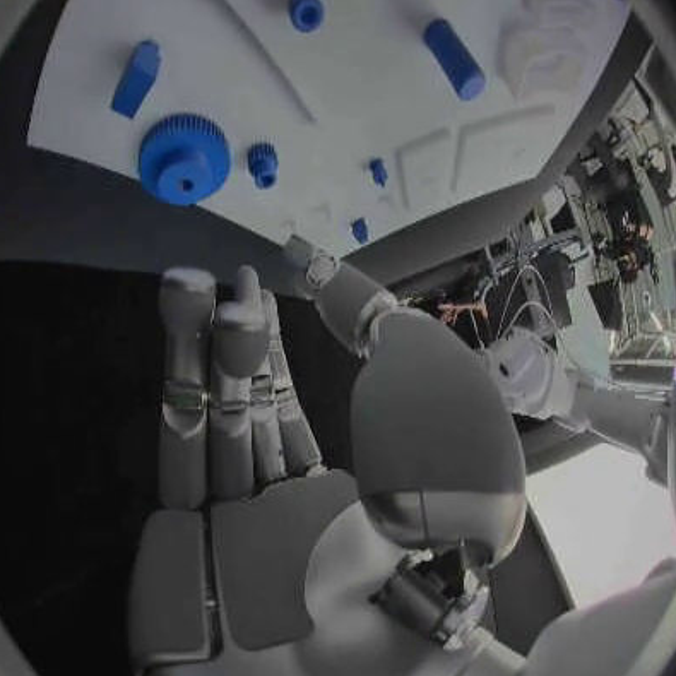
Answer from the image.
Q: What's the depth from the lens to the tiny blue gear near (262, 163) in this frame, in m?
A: That's 0.131 meters.
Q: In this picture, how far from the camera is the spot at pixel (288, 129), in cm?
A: Around 13.0 centimeters.
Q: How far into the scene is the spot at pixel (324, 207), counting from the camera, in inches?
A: 9.3 inches.
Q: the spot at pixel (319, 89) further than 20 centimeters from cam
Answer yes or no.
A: no
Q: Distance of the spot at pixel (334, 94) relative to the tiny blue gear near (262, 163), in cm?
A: Straight line: 5.8 centimeters.
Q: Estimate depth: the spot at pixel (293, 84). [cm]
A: 9.9 centimeters.
